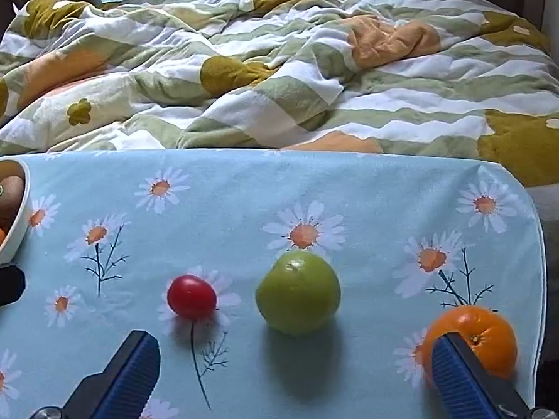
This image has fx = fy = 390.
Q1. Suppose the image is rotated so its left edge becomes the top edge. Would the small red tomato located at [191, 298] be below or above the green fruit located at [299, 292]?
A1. Above

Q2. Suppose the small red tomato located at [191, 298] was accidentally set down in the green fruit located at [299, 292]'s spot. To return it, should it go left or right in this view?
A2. Left

